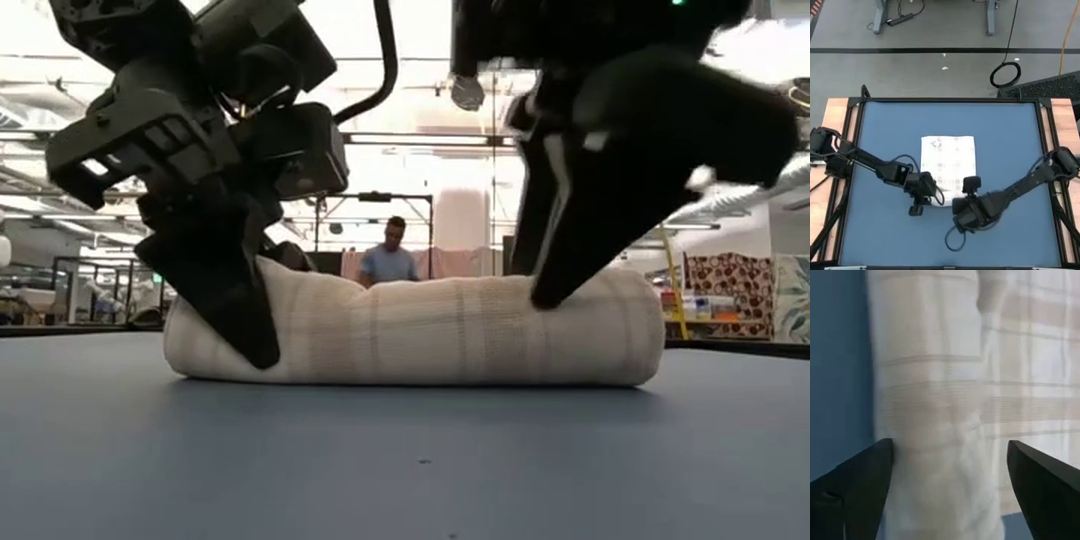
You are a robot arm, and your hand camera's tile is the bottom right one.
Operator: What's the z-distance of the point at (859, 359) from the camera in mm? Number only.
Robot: 139
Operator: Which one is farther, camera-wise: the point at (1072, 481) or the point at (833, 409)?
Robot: point at (833, 409)
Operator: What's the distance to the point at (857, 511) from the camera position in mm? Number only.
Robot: 64
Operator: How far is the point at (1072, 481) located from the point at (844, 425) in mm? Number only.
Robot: 117
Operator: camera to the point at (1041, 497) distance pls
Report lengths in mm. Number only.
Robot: 81
